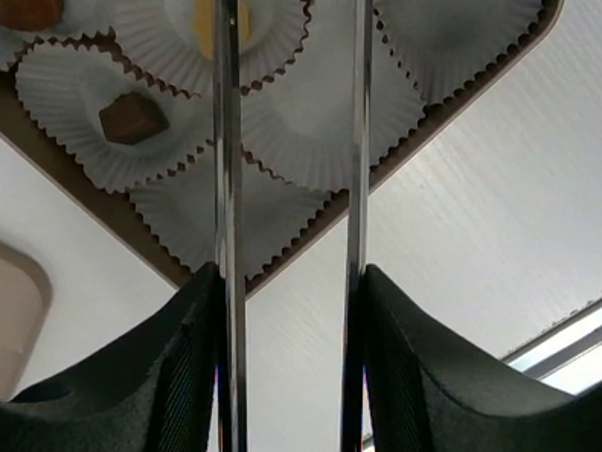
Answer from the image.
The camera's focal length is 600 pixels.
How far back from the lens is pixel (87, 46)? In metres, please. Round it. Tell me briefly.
The estimated depth of pixel (87, 46) from the camera is 0.23 metres.
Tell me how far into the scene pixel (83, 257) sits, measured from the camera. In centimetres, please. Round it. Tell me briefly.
Pixel (83, 257) has a depth from the camera of 30 centimetres.
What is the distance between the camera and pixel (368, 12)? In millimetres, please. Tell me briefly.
The estimated depth of pixel (368, 12) from the camera is 225 millimetres.
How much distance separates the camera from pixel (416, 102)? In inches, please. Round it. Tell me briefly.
The depth of pixel (416, 102) is 9 inches.
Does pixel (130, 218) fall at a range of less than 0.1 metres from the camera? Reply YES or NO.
NO
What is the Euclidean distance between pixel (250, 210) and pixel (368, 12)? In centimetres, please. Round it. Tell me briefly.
Straight-line distance, pixel (250, 210) to pixel (368, 12): 10 centimetres.
